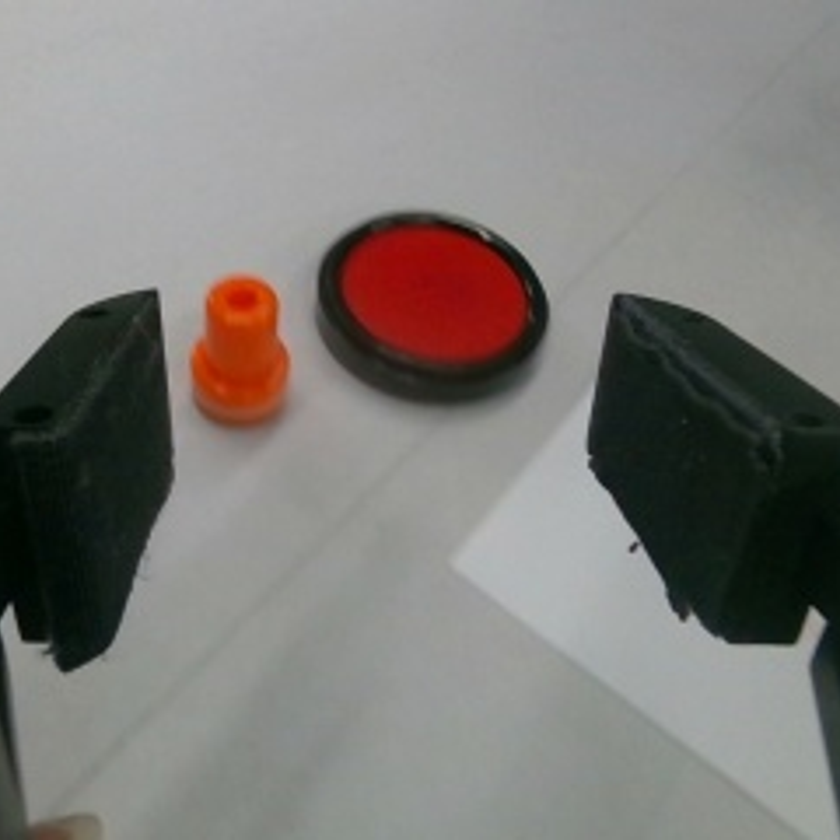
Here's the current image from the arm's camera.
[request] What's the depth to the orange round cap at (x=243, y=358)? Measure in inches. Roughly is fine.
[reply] That's 7 in.
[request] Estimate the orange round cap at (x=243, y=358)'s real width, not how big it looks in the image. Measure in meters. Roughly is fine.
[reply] Best guess: 0.02 m.
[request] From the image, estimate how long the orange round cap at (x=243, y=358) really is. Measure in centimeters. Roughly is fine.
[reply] About 4 cm, I think.
